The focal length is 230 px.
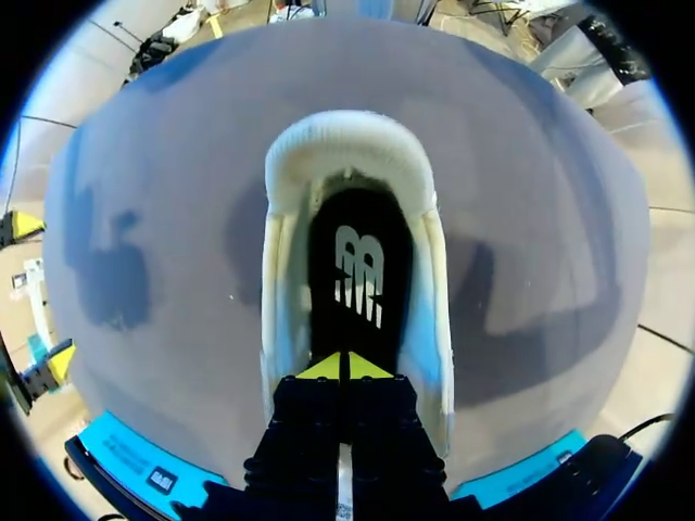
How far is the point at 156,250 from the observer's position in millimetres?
167

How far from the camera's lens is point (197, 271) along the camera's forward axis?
17.0cm

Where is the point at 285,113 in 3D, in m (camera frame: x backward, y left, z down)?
(-0.153, 0.050, -0.124)

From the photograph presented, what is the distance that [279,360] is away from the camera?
0.09 metres

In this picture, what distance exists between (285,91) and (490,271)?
0.768 ft

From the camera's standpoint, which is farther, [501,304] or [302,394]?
[501,304]

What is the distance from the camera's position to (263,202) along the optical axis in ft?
0.53

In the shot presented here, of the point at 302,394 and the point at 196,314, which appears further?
the point at 196,314

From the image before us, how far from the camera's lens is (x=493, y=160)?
15.6 cm

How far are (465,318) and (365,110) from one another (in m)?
0.19

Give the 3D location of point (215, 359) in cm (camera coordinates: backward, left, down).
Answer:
(-18.1, 12.4, 9.0)

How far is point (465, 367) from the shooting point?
18.0 centimetres

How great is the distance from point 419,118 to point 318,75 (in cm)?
9.5

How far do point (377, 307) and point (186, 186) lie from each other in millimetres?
189

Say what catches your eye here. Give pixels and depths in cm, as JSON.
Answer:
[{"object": "black insole", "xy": [359, 271], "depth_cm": 12.6}]

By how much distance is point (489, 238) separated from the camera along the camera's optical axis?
165mm

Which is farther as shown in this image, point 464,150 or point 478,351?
point 478,351

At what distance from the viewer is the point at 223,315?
0.17 metres
